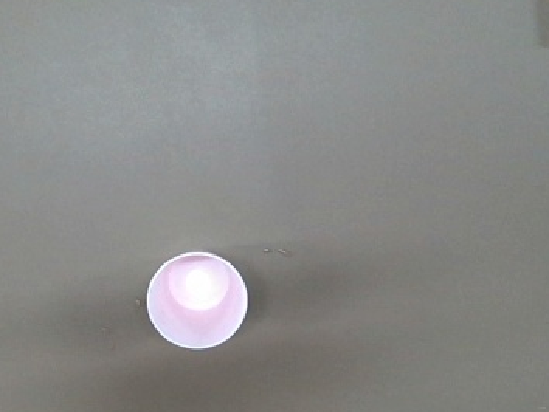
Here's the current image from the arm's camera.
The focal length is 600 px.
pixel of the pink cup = (197, 301)
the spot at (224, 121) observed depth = 20.7in
